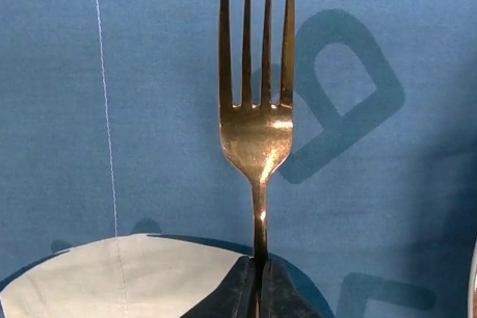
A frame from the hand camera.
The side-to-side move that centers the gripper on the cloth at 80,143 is seven centimetres left.
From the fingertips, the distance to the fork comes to five centimetres.
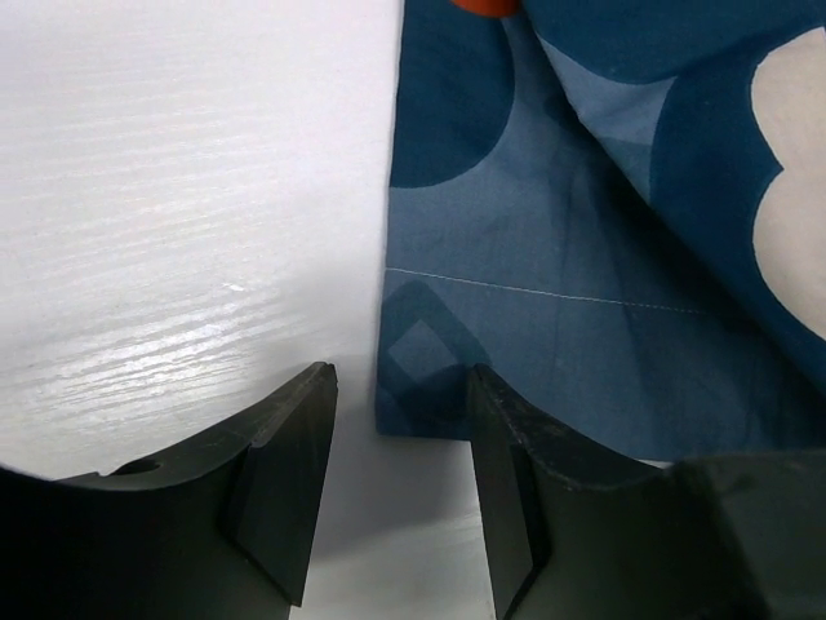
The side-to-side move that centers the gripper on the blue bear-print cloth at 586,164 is six centimetres right.
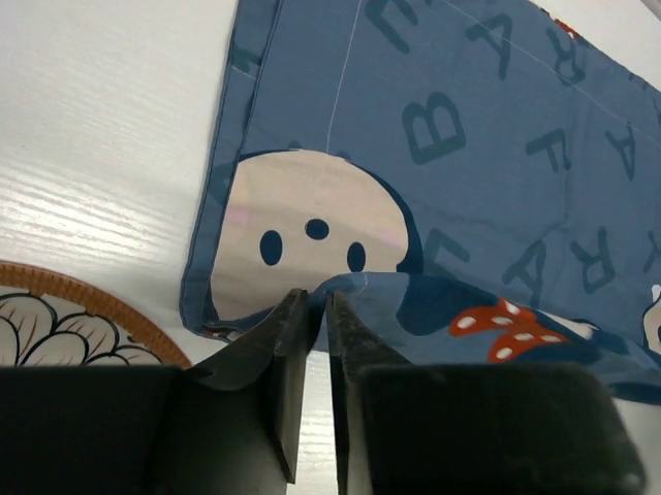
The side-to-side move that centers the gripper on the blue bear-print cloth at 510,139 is fifteen centimetres right.
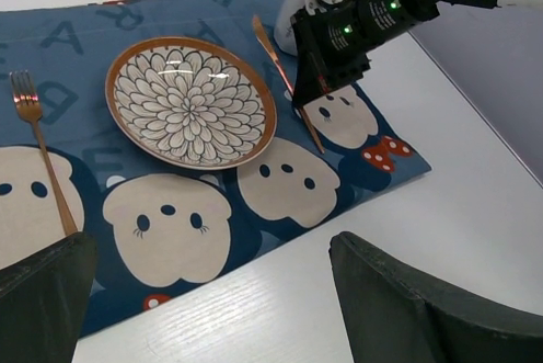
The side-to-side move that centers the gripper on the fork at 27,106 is twenty-one centimetres left.
